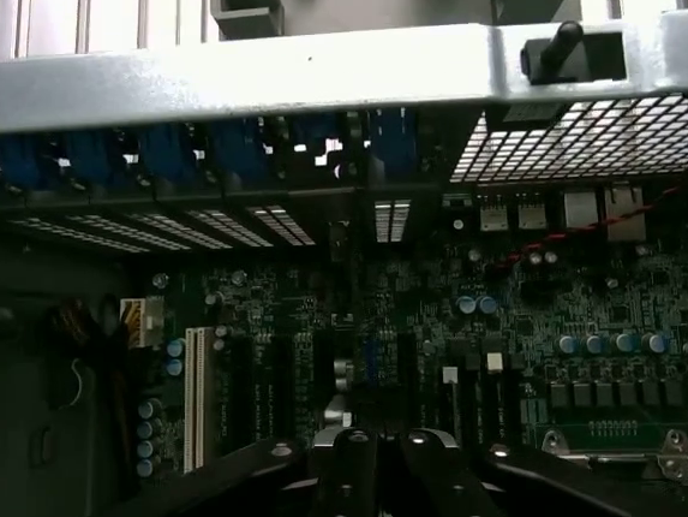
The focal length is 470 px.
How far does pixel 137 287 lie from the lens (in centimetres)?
25.0

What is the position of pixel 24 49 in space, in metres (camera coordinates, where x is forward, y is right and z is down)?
(0.295, -0.200, -0.131)

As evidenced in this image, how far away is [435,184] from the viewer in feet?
0.440

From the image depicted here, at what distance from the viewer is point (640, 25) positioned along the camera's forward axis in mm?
91

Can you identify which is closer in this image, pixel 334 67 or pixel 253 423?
pixel 334 67

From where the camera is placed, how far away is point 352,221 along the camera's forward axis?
17.9cm

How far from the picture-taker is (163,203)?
14.2cm

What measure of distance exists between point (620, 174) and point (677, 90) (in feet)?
0.396

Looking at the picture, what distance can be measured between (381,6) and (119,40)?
16.2cm

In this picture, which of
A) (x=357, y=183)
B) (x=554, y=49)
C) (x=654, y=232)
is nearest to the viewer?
(x=554, y=49)

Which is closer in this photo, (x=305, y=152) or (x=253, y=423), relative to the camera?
(x=305, y=152)

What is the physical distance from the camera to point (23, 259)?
0.178 m

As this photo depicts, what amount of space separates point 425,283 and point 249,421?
11.1 centimetres

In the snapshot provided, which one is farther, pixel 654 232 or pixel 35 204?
pixel 654 232

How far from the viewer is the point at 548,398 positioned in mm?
224

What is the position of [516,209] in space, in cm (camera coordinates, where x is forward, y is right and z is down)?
(22.4, 8.3, -2.3)

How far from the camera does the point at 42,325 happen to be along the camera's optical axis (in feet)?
0.612

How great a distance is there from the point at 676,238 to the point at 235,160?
219mm

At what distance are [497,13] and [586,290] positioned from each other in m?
0.159

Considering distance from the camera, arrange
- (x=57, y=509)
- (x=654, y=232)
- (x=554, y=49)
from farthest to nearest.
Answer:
(x=654, y=232) > (x=57, y=509) > (x=554, y=49)

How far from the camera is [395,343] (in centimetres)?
23.3

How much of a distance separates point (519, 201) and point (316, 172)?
4.96 inches

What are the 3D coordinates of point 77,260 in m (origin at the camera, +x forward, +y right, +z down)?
(0.209, -0.117, 0.001)
